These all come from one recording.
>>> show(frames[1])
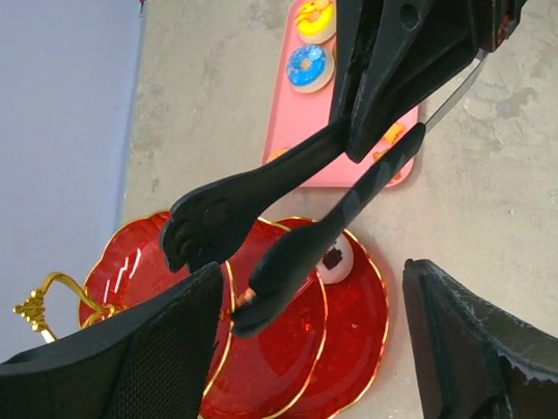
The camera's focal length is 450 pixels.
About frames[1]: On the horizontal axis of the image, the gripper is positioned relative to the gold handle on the right.
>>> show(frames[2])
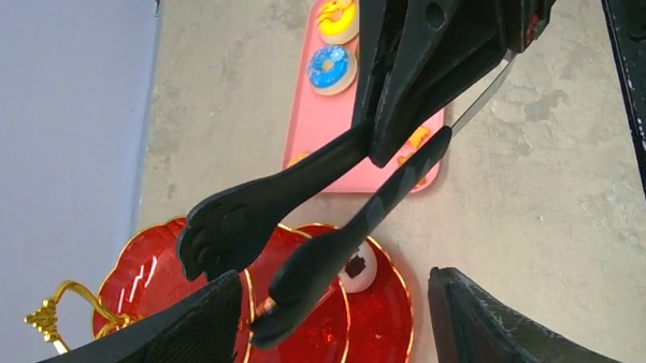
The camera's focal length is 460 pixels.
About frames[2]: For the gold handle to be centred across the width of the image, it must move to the right.
